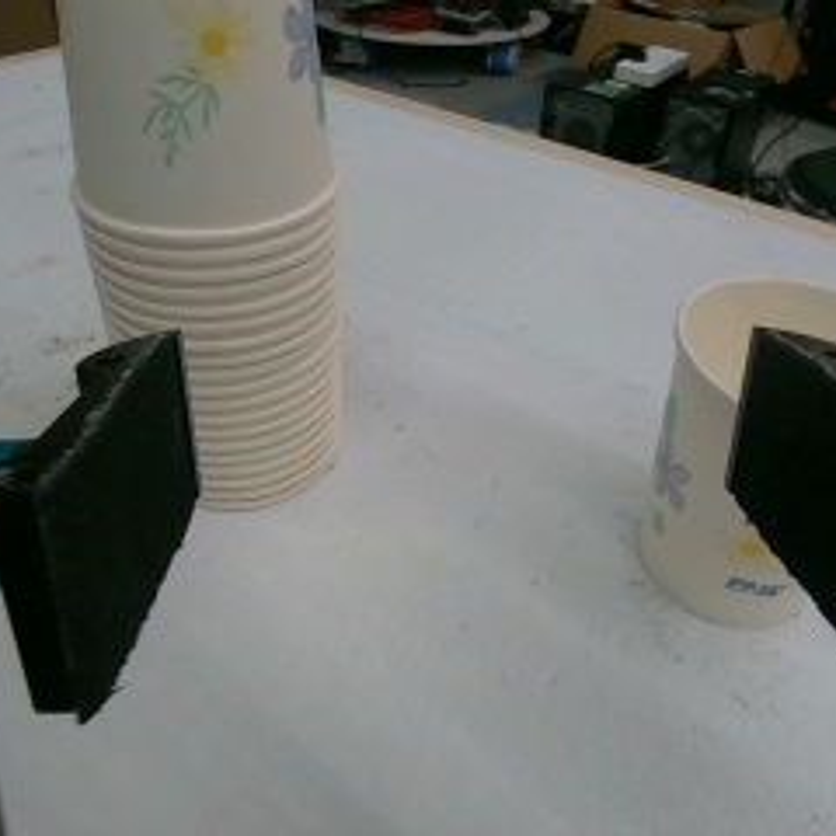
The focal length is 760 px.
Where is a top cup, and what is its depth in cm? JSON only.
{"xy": [189, 71], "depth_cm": 16.5}
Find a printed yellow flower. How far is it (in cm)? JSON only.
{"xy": [217, 36], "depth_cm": 16.2}
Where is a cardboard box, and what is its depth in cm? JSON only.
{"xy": [740, 40], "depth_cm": 222.9}
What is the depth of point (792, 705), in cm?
20.1
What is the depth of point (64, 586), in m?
0.07
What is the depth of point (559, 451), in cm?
27.5
